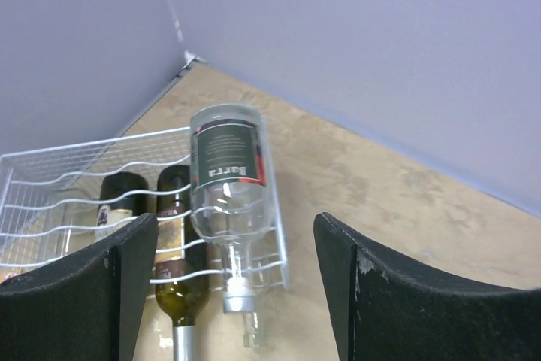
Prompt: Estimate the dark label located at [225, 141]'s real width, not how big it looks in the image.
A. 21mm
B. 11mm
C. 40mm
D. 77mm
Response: D

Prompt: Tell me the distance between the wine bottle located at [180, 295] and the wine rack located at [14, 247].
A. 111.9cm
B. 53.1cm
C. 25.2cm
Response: C

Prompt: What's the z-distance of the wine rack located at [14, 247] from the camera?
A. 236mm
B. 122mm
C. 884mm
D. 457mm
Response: D

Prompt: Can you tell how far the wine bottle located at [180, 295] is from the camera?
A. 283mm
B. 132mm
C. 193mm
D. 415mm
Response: D

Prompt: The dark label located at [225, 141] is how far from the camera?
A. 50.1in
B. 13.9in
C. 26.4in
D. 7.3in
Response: B

